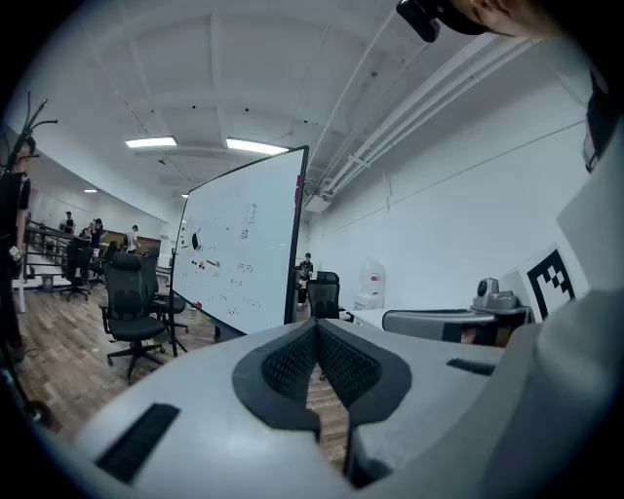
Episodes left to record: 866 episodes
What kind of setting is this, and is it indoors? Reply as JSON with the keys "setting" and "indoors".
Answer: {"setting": "office or lab workspace", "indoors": true}
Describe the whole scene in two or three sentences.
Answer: A wide fisheye view shows a bright indoor workspace with pale walls, ceiling lights and exposed pipes. A large whiteboard with writing stands near the middle, with black office chairs around it and a few people in the background. Gray gripper parts with dark textured pads fill the lower foreground.
Depth reading at the board seen at (244, 252) (m)? Roughly is fine.
Answer: The camera is 0.6 metres from the board seen at (244, 252).
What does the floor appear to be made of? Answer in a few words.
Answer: Wood or wood-look planks
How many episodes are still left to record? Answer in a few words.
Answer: 866 episodes
What distance is the spot at pixel (224, 294) from the camera at (m)? Roughly is fine.
Answer: That's 0.6 metres.
